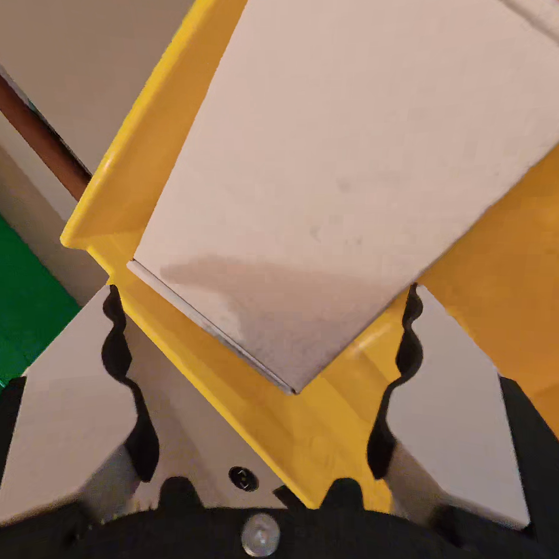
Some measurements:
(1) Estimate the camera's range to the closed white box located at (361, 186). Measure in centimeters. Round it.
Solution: 12
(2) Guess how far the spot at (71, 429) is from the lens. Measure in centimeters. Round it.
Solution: 7
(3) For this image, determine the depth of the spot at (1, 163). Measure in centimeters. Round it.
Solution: 29
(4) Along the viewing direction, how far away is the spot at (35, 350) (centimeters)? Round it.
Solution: 25
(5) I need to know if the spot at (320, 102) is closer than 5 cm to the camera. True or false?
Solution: false
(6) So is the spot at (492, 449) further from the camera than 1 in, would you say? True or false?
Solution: true
